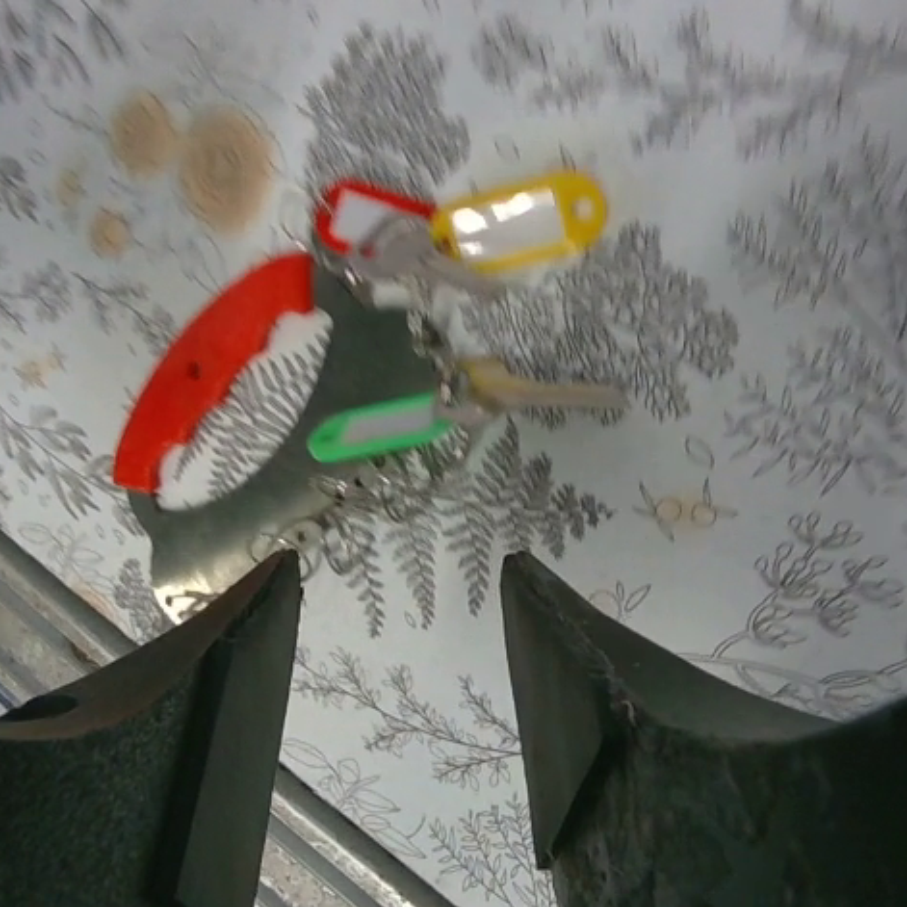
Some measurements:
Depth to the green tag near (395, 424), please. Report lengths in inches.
8.8

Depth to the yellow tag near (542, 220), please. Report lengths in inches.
8.1

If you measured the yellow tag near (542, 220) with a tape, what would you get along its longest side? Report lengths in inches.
1.8

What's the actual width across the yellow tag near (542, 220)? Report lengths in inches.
0.9

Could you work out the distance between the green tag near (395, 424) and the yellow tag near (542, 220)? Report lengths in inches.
2.8

